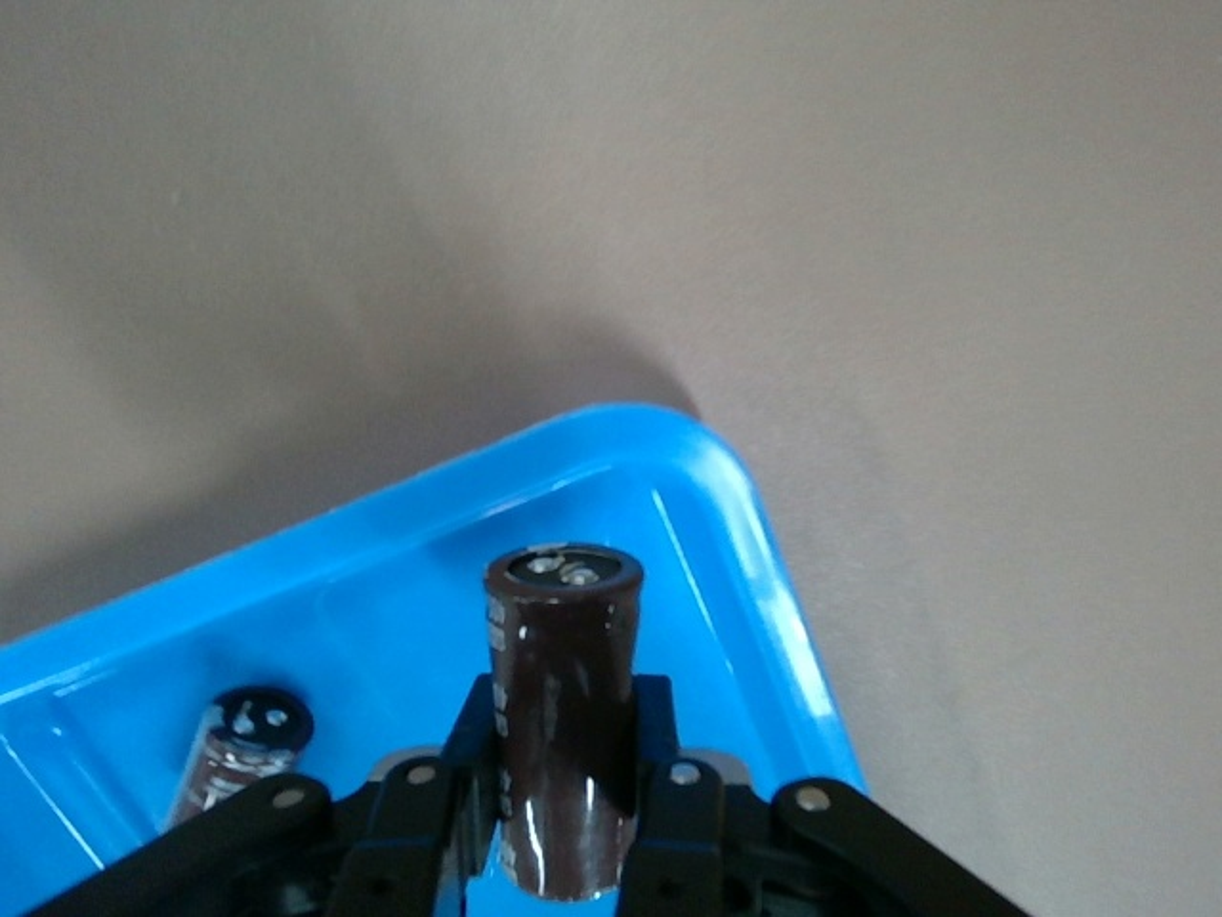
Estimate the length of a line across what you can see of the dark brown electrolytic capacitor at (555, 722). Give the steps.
Actual size ≈ 2.6 cm
Opposite edges: (495, 722), (634, 722)
Size in pixels = 634 - 495 = 139 px
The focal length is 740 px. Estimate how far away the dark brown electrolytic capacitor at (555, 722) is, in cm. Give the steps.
Depth = focal length × actual size / size in pixels = 740 × 2.6 / 139 = 13.8 cm
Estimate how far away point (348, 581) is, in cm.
21.5
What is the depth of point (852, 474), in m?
0.217
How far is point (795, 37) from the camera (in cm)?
18.5
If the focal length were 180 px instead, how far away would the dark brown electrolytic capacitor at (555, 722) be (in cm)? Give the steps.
Depth = focal length × actual size / size in pixels = 180 × 2.6 / 139 = 3.4 cm
